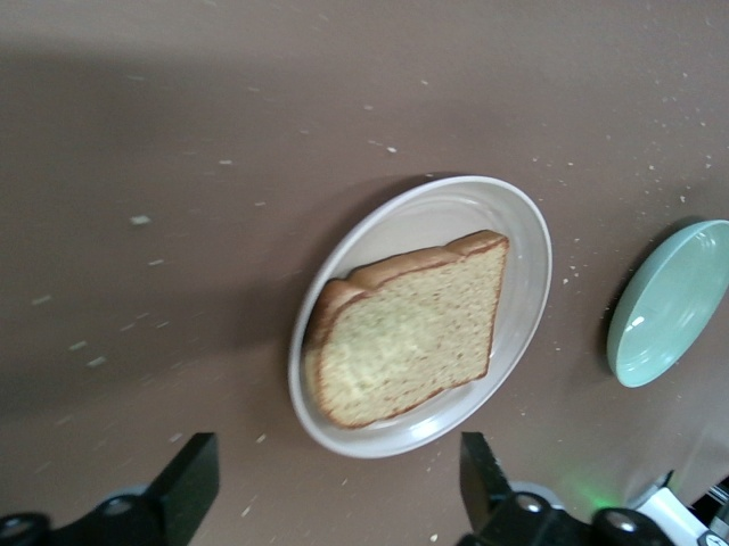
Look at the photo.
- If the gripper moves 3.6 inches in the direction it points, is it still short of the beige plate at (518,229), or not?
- yes
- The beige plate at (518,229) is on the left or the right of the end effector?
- right
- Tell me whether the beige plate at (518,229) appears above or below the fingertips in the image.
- above
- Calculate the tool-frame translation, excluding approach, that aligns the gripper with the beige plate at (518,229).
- right by 4.4 inches and up by 3.3 inches
